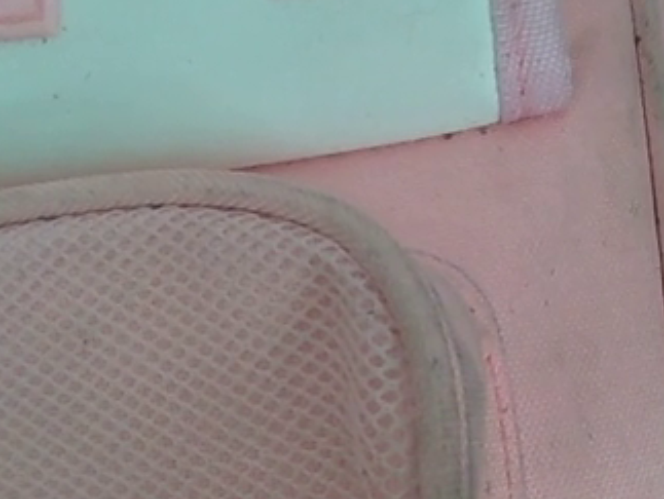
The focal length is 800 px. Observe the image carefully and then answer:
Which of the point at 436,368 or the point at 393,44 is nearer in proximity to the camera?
the point at 436,368

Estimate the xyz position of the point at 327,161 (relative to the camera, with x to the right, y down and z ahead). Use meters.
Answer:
(0.000, -0.013, 0.123)

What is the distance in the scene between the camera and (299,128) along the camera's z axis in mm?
120

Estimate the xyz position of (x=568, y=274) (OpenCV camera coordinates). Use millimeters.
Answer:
(35, 4, 117)

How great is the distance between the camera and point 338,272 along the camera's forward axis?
3.38 inches

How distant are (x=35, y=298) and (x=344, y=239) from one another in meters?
0.037

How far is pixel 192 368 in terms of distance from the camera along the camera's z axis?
0.093m

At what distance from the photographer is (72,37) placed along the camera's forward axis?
0.394ft

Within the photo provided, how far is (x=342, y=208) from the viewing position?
0.287ft

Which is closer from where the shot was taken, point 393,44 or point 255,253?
point 255,253

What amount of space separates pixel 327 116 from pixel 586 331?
50 mm

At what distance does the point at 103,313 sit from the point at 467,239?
0.052 metres

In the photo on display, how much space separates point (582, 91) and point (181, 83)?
0.061 meters

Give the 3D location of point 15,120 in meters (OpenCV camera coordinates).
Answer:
(-0.044, -0.018, 0.120)

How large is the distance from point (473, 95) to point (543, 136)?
0.044 feet

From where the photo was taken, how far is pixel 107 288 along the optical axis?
0.095m

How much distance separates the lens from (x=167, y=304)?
94mm

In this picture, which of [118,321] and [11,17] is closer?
[118,321]

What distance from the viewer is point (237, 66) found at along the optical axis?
11.9cm

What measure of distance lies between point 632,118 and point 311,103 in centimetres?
5.1

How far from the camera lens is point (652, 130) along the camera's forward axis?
12.6cm
